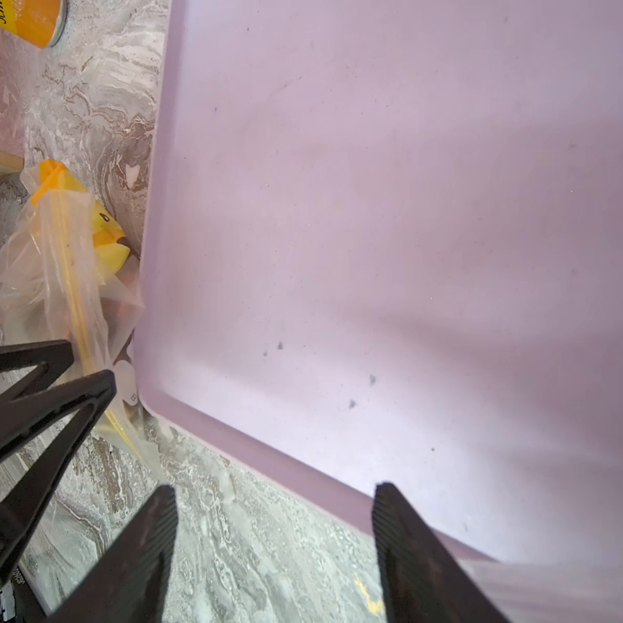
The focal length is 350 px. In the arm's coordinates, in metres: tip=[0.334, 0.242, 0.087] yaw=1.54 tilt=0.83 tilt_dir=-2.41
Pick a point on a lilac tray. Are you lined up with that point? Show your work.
Lilac tray: pixel (458, 224)
Going straight down, the gripper lands at: (370, 445)
Error right in the image ≈ 0.037 m
Error up in the image ≈ 0.084 m
Image right, in the arm's axes = (cos(yaw), sin(yaw)) = (cos(1.54), sin(1.54)) = (0.031, 1.000)
Image up, in the arm's axes = (-sin(yaw), cos(yaw)) = (-1.000, 0.031)
Move = error right × image right + error up × image up = 0.037 × (0.031, 1.000) + 0.084 × (-1.000, 0.031) = (-0.083, 0.040) m
New position = tip + move = (0.334, 0.242) + (-0.083, 0.040) = (0.251, 0.282) m
Length of the move = √((-0.083)² + 0.040²) = 0.092 m
Lined up (within 0.02 m)? 0.092 ≥ 0.02, so no
